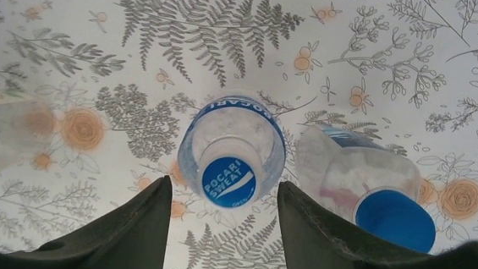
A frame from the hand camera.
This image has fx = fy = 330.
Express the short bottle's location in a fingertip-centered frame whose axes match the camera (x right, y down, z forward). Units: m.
0.066, -0.002, 0.034
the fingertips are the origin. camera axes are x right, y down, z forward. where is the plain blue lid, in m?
0.077, 0.016, -0.001
